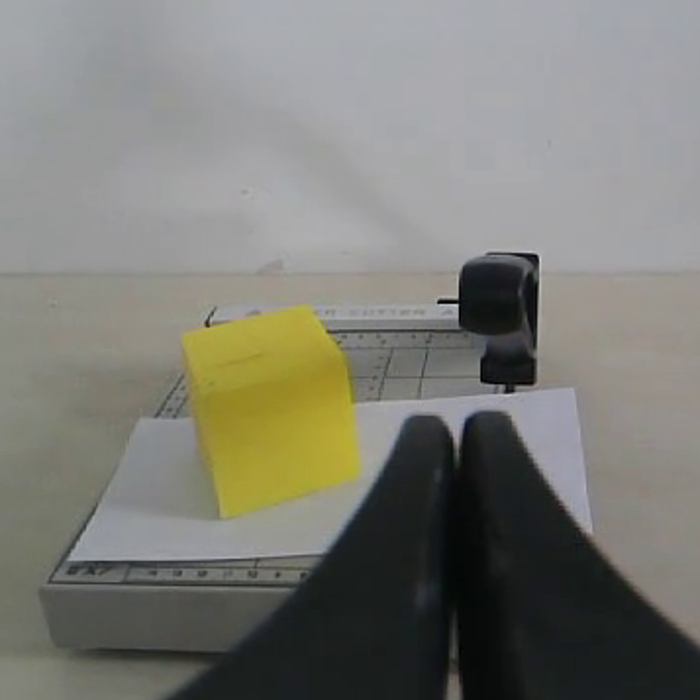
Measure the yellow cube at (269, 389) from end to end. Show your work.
Real size ≈ 8.1 cm
Edges: (252, 318), (295, 497)
Size in the image = √((295 − 252)² + (497 − 318)²) = 184 px
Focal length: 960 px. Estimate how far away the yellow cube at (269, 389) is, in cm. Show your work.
Depth = focal length × real size / size in the image = 960 × 8.1 / 184 = 42.3 cm
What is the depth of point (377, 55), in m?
0.647
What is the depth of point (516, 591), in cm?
7.8
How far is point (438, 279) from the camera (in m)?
0.696
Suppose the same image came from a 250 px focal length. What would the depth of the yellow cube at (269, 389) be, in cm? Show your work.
Depth = focal length × real size / size in the image = 250 × 8.1 / 184 = 11.0 cm
